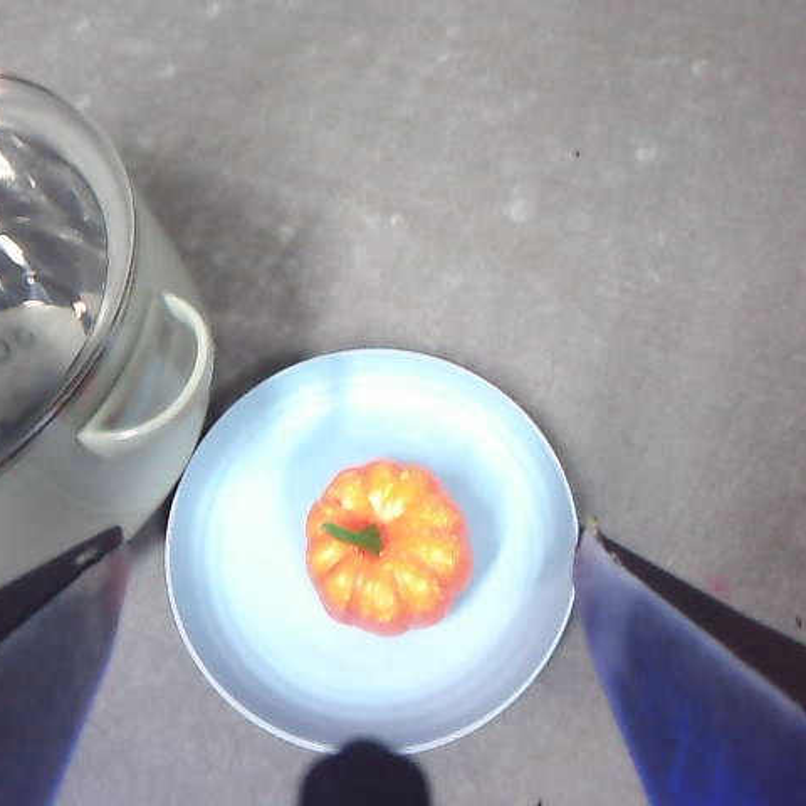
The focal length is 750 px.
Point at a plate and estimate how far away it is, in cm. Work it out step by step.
Position in the image: (323, 680)
Endpoints: (367, 735), (374, 349)
Size in pixels = √((374 - 367)² + (735 - 349)²) = 386 px
Actual size ≈ 19.1 cm
Depth = focal length × actual size / size in pixels = 750 × 19.1 / 386 = 37.1 cm
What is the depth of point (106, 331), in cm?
29.7
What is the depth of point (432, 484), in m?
0.343
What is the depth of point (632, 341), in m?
0.421
